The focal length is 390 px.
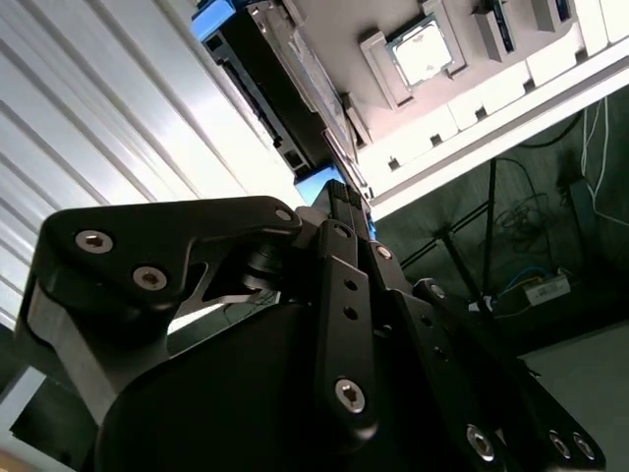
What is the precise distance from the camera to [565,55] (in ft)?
0.959

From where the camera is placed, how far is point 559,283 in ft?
4.821

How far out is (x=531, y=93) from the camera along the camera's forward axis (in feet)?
1.007

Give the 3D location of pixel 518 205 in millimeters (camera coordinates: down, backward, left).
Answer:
(-100, -1311, -696)

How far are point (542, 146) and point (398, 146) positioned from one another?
1101mm

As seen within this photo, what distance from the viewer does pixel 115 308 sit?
0.069 m

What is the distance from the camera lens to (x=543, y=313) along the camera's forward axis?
5.157 ft

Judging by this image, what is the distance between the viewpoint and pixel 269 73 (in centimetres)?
15.2

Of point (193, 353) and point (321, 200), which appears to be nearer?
point (193, 353)

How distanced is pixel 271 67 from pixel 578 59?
27.3 cm

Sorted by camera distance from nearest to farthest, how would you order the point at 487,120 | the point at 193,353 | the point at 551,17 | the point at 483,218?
the point at 193,353 < the point at 551,17 < the point at 487,120 < the point at 483,218

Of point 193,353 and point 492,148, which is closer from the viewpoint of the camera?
point 193,353

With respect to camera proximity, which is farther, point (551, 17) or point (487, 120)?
point (487, 120)

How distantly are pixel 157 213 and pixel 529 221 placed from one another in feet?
4.865

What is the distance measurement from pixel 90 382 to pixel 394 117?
287 mm

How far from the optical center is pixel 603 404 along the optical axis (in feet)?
4.611

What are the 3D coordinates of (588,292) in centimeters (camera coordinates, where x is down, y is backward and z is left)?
(22.9, -151.5, -108.4)

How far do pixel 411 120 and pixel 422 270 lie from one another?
1.190 meters

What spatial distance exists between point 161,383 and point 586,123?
1.449 m

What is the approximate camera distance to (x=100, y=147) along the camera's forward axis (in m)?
0.328

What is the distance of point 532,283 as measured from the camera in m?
1.486

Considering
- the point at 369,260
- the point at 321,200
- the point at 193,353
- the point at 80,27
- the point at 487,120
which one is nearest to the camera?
the point at 193,353

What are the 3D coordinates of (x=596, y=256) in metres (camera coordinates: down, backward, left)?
(0.081, -1.426, -1.049)
